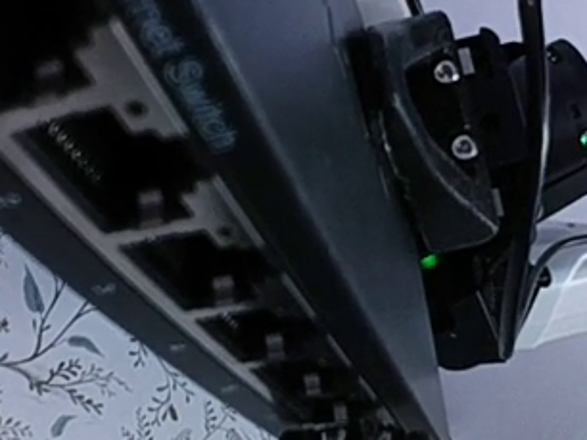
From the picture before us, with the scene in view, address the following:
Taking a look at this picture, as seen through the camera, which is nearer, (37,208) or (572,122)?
(37,208)

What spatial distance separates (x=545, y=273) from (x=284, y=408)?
0.827 ft

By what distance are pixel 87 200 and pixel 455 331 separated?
252mm

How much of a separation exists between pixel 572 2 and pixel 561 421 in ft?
1.734

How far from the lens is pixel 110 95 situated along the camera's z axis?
0.052 m

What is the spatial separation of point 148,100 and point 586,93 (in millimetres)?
238

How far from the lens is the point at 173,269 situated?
67 mm

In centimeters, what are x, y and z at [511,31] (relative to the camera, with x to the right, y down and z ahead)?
(24.9, -21.2, 69.6)

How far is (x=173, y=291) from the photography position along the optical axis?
6.9cm

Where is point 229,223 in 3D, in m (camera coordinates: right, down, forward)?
(-0.006, 0.000, 0.063)

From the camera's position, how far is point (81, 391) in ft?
1.213

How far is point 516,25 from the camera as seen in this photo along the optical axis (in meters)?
0.694

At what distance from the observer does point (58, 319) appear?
386 millimetres

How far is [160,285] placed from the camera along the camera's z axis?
0.068m

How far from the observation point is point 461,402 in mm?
812

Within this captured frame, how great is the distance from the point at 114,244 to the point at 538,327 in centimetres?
29.8

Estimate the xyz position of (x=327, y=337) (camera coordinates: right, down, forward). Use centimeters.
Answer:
(0.4, 1.4, 8.0)

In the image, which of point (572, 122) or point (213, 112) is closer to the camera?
point (213, 112)

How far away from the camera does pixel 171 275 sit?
0.068 m
